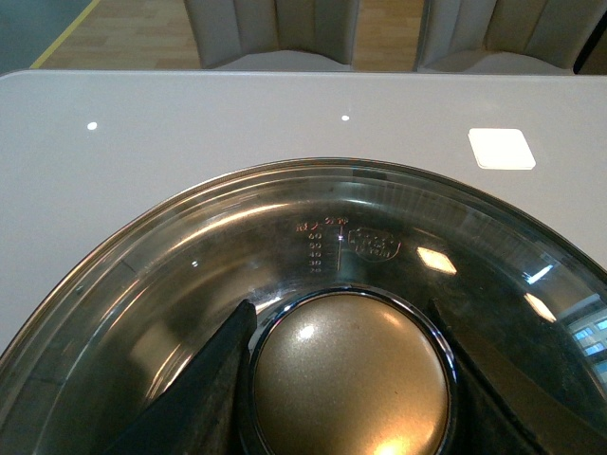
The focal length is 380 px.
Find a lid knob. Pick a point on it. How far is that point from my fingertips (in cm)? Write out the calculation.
Where the fingertips would meet: pixel (335, 312), depth ≈ 10.2 cm
Lid knob: pixel (347, 379), depth ≈ 7.6 cm
Forward = object depth − fingertip depth = 7.6 − 10.2 = -2.6 cm
Right of the fingertips ≈ 0.0 cm
Down from the fingertips ≈ 0.8 cm
Total distance = √(forward² + right² + down²) = √((-2.6)² + 0.0² + 0.8²) = 2.7 cm
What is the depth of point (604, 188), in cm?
38.1
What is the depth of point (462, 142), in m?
0.426
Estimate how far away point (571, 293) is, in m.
0.153
